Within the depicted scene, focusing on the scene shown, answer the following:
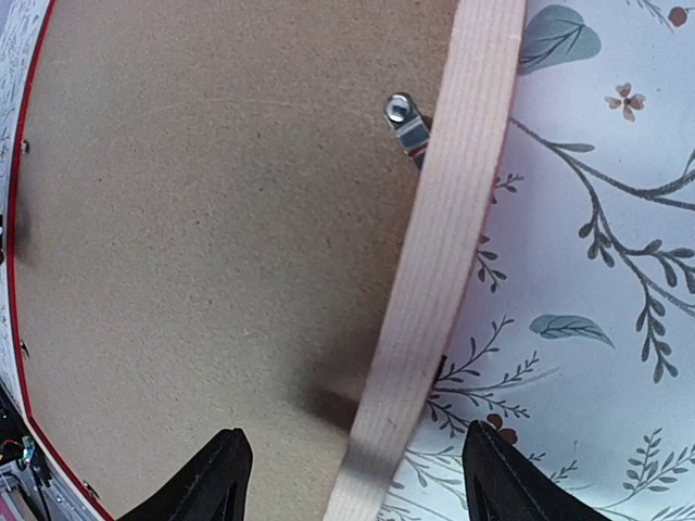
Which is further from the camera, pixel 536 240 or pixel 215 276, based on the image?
pixel 215 276

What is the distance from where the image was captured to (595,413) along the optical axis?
8.4 cm

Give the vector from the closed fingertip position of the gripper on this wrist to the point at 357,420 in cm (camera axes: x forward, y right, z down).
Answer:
(0.5, 0.1, -0.7)

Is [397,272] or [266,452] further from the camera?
[266,452]

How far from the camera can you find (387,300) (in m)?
0.098

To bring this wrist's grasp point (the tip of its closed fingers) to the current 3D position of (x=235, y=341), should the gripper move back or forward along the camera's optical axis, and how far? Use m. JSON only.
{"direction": "forward", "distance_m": 0.028}

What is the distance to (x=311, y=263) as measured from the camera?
0.106m

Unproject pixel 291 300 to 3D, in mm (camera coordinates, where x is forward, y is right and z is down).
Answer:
(110, -18, 12)

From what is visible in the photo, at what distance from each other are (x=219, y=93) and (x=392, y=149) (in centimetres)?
6.6

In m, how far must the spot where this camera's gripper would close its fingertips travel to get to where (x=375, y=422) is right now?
0.009

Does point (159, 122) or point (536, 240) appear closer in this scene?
point (536, 240)

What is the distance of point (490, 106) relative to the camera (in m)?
0.079

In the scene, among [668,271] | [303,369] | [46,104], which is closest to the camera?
[668,271]

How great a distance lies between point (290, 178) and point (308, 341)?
0.049 metres

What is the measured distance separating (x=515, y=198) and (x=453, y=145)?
2.3cm

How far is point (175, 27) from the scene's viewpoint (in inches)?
4.83

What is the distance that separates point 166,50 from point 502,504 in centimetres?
19.0

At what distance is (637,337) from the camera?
7.8 cm

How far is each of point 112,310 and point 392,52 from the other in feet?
0.533

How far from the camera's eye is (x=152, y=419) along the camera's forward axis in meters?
0.150

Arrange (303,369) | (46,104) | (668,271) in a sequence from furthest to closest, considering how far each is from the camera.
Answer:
(46,104) → (303,369) → (668,271)

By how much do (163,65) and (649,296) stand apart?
18.8 centimetres

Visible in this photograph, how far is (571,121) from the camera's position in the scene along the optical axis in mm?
81

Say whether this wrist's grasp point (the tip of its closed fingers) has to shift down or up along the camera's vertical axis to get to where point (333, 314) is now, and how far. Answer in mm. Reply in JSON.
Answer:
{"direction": "up", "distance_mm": 36}

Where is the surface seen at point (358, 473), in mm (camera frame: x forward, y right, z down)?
(100, 3, 66)

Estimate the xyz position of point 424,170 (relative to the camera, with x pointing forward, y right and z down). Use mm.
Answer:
(86, 18, -21)

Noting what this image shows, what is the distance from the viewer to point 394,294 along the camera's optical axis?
0.091 m
